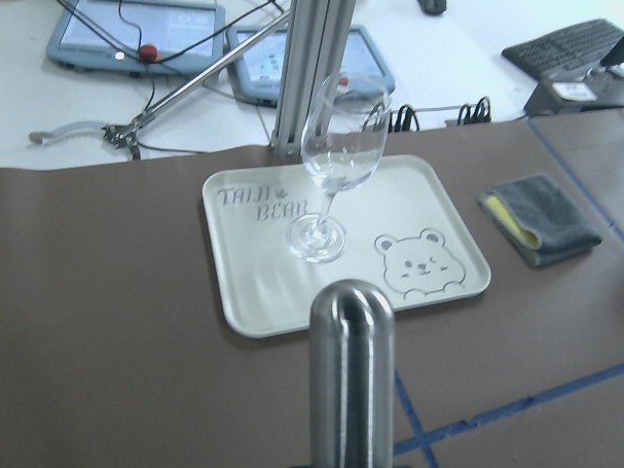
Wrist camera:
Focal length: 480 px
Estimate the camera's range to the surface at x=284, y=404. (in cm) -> 46.7cm
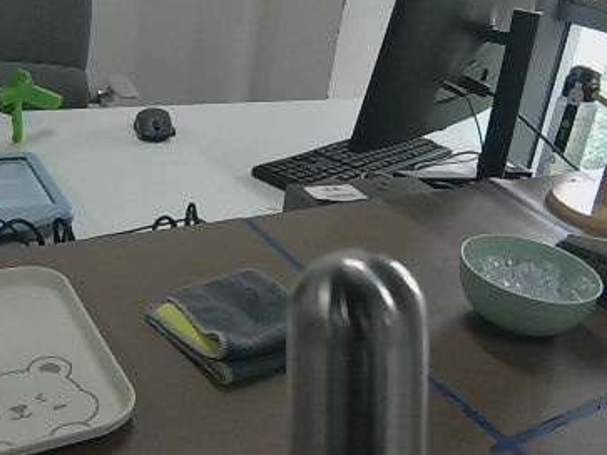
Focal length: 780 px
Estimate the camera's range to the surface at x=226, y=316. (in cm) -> 65.8cm
